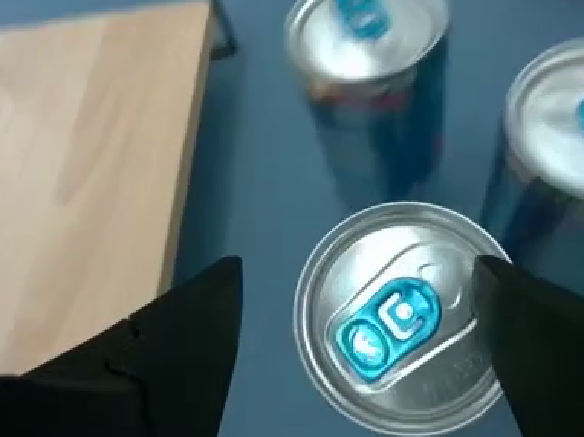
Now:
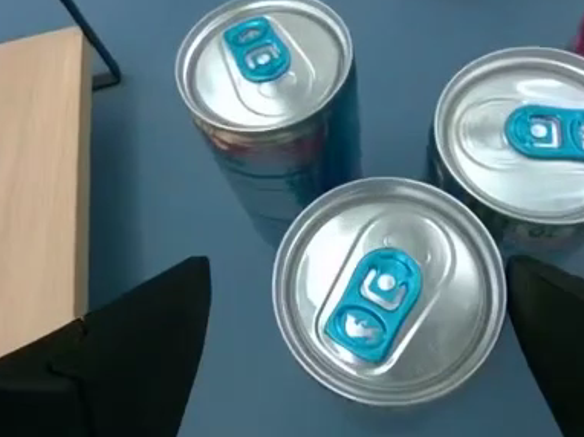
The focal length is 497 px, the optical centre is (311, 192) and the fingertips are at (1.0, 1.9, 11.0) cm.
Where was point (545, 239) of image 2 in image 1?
out of view
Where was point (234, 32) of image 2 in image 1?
out of view
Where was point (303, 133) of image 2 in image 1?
[388, 91]
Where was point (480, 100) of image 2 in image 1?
[560, 81]
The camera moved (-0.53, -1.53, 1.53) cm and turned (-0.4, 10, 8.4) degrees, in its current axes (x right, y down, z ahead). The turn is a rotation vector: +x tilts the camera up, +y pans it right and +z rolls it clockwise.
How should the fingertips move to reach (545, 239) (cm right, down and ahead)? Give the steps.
Match in image 1: out of view, so can't triangulate
Depth ~ 11.9 cm
Right of the camera = (x - centre x) * depth / focal length = (545 - 311) * 11.9 / 497 = 5.6 cm
Down from the camera = (y - centre y) * depth / focal length = (239 - 192) * 11.9 / 497 = 1.1 cm
Offset = (right, down, depth) - fingertips = (5.6, 1.1, 11.9) - (1.0, 1.9, 11.0) = (4.6, -0.8, 0.9) cm
Between the fingers? maybe
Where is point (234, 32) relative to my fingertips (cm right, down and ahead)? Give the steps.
Match in image 1: out of view, so can't triangulate
Depth ~ 14.7 cm
Right of the camera = (x - centre x) * depth / focal length = (234 - 311) * 14.7 / 497 = -2.3 cm
Down from the camera = (y - centre y) * depth / focal length = (32 - 192) * 14.7 / 497 = -4.7 cm
Offset = (right, down, depth) - fingertips = (-2.3, -4.7, 14.7) - (1.0, 1.9, 11.0) = (-3.3, -6.6, 3.7) cm
Between the fingers? no
